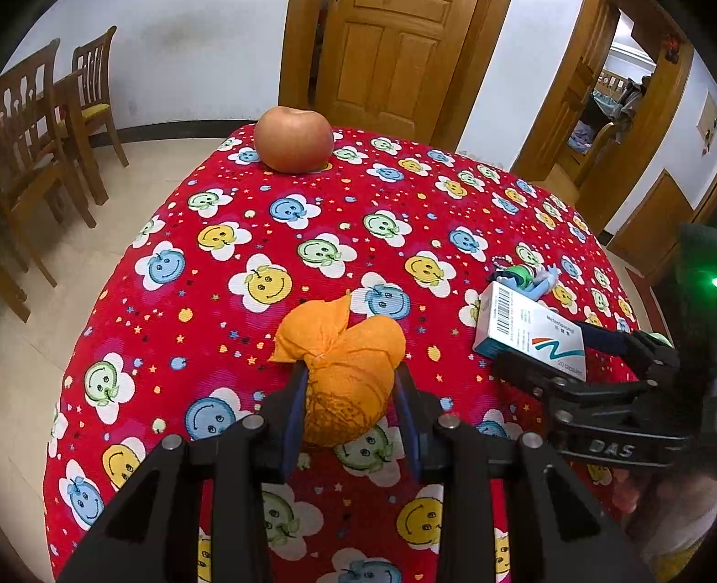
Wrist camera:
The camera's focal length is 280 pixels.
Prompt: What's the distance from my viewpoint to pixel 578,237 in millimeters? Number only.
Response: 299

Prompt: Please report the distance between the lens and pixel 194,242. Measure in millimeters. Number only.
Response: 168

Prompt: So how far away from us is pixel 535,266 in this picture in millimeters? Number only.
Response: 224

Prompt: How far from the camera would you say pixel 176,185 is in millimeters? Number only.
Response: 1068

Prompt: Distance between pixel 535,266 and pixel 578,237 please
Measure in millimeters. Number only.
Response: 170

Prompt: Where along the depth axis is pixel 384,406, counting from the camera in millimeters? Number only.
Response: 103

Prompt: I want the one farther from the camera, pixel 260,223 or pixel 541,120.
Response: pixel 541,120

Prompt: need distance pixel 541,120 to pixel 384,406
Measure in millimeters. Number only.
Response: 1651

